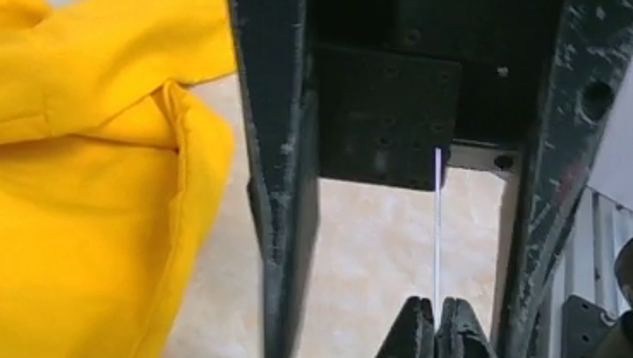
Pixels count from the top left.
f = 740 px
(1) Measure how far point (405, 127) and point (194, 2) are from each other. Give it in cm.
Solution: approx 41.4 centimetres
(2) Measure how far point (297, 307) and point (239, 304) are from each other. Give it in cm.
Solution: approx 26.6 centimetres
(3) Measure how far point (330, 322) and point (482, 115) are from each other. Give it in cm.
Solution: approx 27.5 centimetres
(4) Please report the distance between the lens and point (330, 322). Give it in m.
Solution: Close to 0.459 metres.
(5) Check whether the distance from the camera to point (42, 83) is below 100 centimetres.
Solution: yes
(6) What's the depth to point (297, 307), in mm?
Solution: Maybe 184 millimetres.
